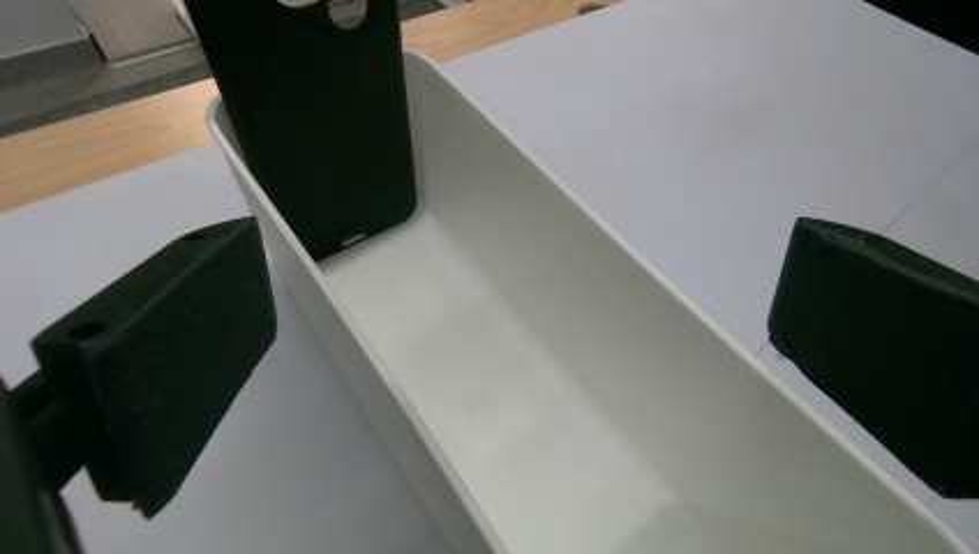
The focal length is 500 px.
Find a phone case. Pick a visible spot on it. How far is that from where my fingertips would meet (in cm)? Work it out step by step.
Where the fingertips would meet: at (511, 255), depth: about 10.8 cm
Phone case: at (312, 116), depth: about 21.6 cm
Forward = object depth - fingertip depth = 21.6 - 10.8 = 10.8 cm
Right of the fingertips: about -8.1 cm
Down from the fingertips: about -6.5 cm
Distance = sqrt(forward^2 + right^2 + down^2) = sqrt(10.8^2 + (-8.1)^2 + (-6.5)^2) = 15.0 cm
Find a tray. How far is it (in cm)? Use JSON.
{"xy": [682, 335], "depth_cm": 16.7}
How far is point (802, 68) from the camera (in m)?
0.440
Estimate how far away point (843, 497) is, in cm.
14.1
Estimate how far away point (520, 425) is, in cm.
22.4
